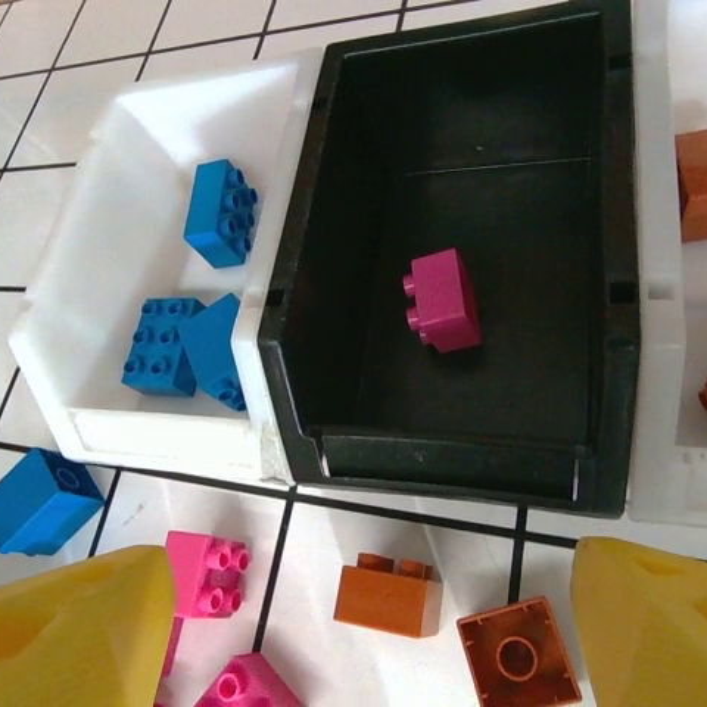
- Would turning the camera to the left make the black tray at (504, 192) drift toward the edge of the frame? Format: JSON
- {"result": "yes"}
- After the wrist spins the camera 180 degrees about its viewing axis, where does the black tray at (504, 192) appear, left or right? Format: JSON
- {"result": "left"}
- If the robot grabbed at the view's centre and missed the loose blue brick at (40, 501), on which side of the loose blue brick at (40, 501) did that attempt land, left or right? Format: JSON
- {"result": "right"}
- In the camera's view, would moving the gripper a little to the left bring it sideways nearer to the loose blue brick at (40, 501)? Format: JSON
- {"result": "yes"}
